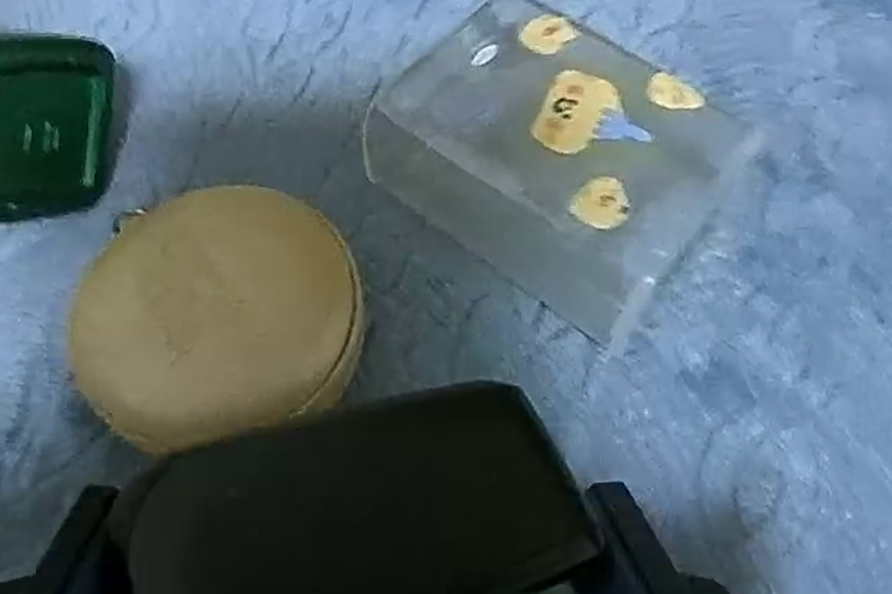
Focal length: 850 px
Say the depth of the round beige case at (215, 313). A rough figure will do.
14 cm.
